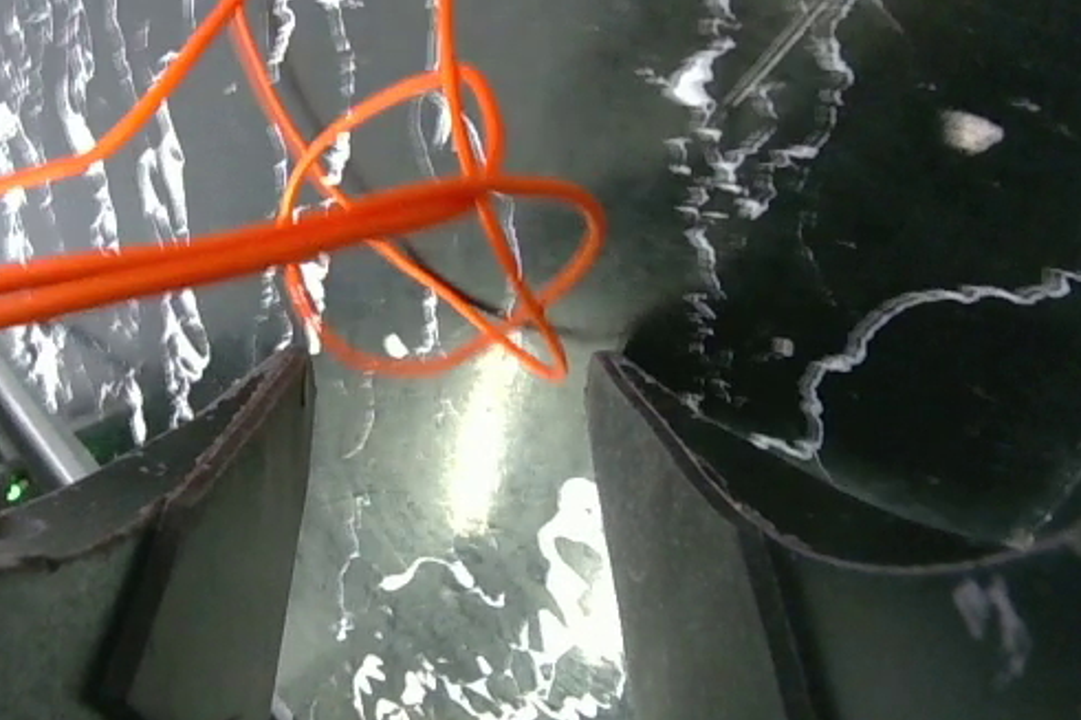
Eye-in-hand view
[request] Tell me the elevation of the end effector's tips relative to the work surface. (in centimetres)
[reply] 2.1 centimetres
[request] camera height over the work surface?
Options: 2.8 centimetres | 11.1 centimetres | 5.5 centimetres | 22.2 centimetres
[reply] 11.1 centimetres
